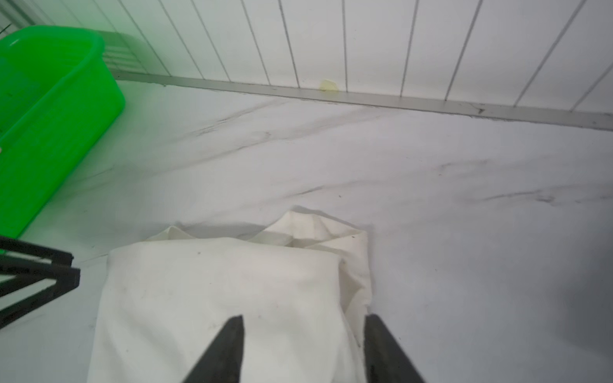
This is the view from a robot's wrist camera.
Q: As seen in the photo, which lies farther from the camera: point <154, 132> or point <200, 272>?
A: point <154, 132>
Q: As seen in the photo, which lies farther from the camera: point <239, 193> or the cream shirt @ <215, 310>?
A: point <239, 193>
Q: As seen in the photo, which lies farther from the camera: point <291, 145> or point <156, 314>?
A: point <291, 145>
Q: From this vantage point, how far off is point <275, 157> in inches? Digits only.
A: 13.5
Q: How much is the distance from point <291, 145> to point <275, 157> in inches? Digits only.
A: 1.0
